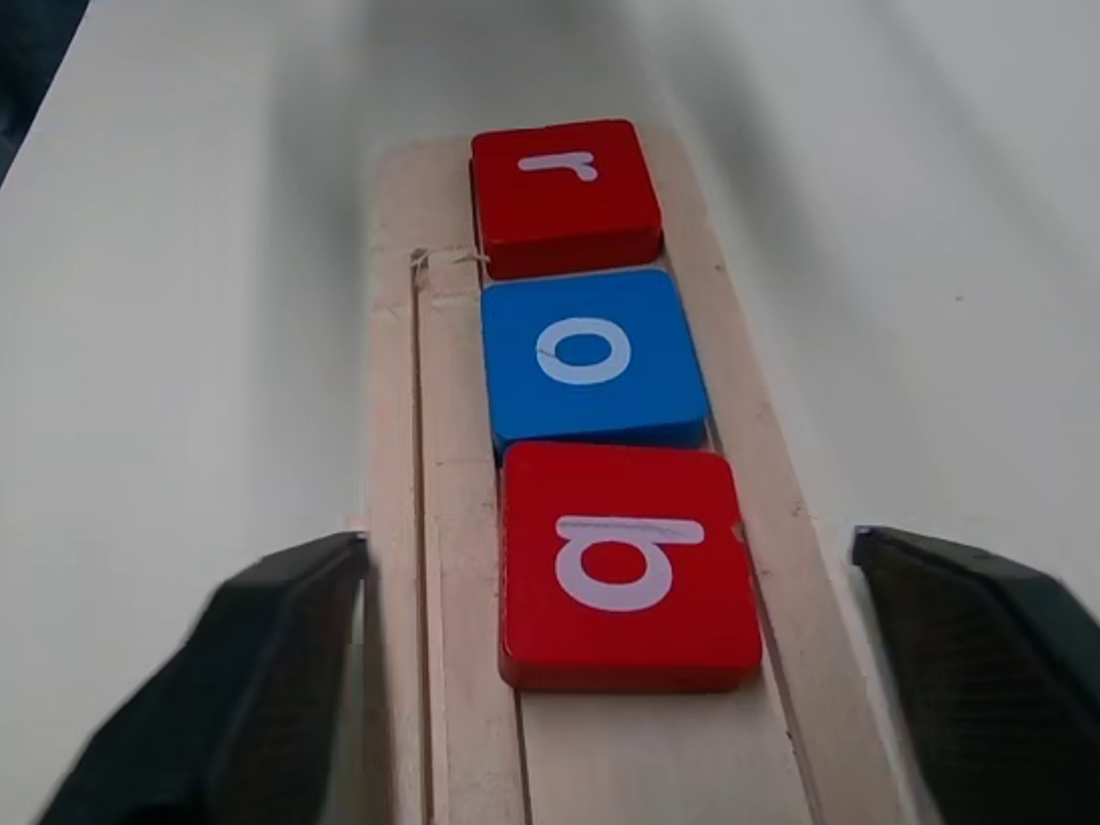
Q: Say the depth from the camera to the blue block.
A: About 110 mm
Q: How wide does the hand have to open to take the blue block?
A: About 29 mm
